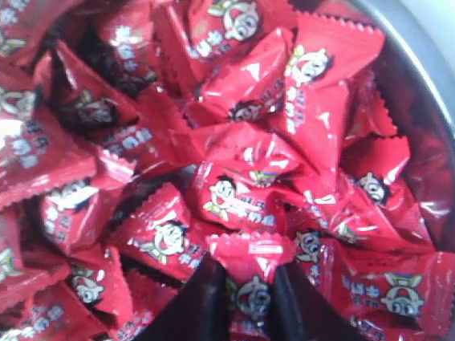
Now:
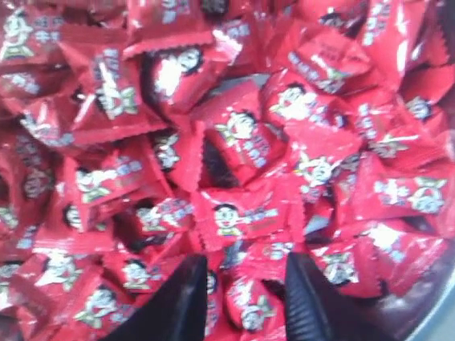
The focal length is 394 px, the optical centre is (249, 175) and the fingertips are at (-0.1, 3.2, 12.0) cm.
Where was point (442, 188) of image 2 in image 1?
[418, 286]
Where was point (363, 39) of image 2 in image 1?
[286, 126]
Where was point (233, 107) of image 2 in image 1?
[154, 221]
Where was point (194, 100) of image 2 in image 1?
[97, 231]
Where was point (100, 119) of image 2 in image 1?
out of view
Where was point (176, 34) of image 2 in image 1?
[47, 174]
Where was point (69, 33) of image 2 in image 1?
out of view
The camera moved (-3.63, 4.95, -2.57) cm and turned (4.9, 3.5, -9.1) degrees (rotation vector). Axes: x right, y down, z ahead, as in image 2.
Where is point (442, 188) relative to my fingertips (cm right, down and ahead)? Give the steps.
Same point in image 1: (418, 286)
Lens distortion: small
Corrected for the turn = (418, 286) rotated by (-4.9, -3.5, 9.1) degrees = (373, 344)
Shift in y = 344 − 188 = 156 px
Pixels from centre = 344 − 175 = 169 px
Depth = (focal length × move down − pixels from centre × move ahead) ÷ shift = (394 × 4.95 − 169 × (-2.57)) ÷ 156 = (1950.3 − (-434.33)) ÷ 156 = 2384.63 ÷ 156 = 15.3 cm
Right of the camera = (x − centre x) × depth ÷ focal length = (442 − 249) × 15.3 ÷ 394 = 7.5 cm
Down from the camera = (y − centre y) × depth ÷ focal length = (188 − 175) × 15.3 ÷ 394 = 0.5 cm
Offset = (right, down, depth) − fingertips = (7.5, 0.5, 15.3) − (-0.1, 3.2, 12.0) = (7.6, -2.7, 3.3) cm
Is that point where the fingertips would close? no
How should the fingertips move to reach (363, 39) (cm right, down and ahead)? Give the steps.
Same point in image 1: (286, 126)
Lens distortion: small
Corrected for the turn = (286, 126) rotated by (-4.9, -3.5, 9.1) degrees = (266, 164)
Shift in y = 164 − 39 = 125 px
Pixels from centre = 164 − 175 = -11 px
Depth = (focal length × move down − pixels from centre × move ahead) ÷ shift = (394 × 4.95 − (-11) × (-2.57)) ÷ 125 = (1950.3 − 28.27) ÷ 125 = 1922.03 ÷ 125 = 15.4 cm
Right of the camera = (x − centre x) × depth ÷ focal length = (363 − 249) × 15.4 ÷ 394 = 4.5 cm
Down from the camera = (y − centre y) × depth ÷ focal length = (39 − 175) × 15.4 ÷ 394 = -5.3 cm
Offset = (right, down, depth) − fingertips = (4.5, -5.3, 15.4) − (-0.1, 3.2, 12.0) = (4.6, -8.5, 3.4) cm
Is that point where the fingertips would close? no
